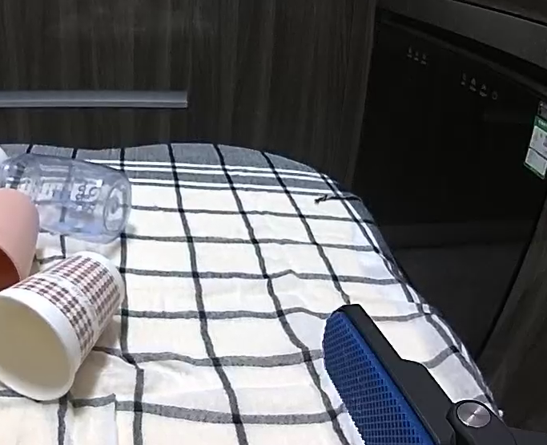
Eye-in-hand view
Input: what depth is the worktop located at column 294, row 281 at
Output: About 16.5 inches.
Input: How far away from the viewer does pixel column 166, row 334 sit?
Output: About 13.6 inches.
Input: Camera-wise, the plaid paper cup located at column 46, row 322 or pixel column 319, row 163, which is closer?
Output: The plaid paper cup located at column 46, row 322.
Input: Which is at less depth: pixel column 303, row 188 or pixel column 162, row 419?
Output: Pixel column 162, row 419.
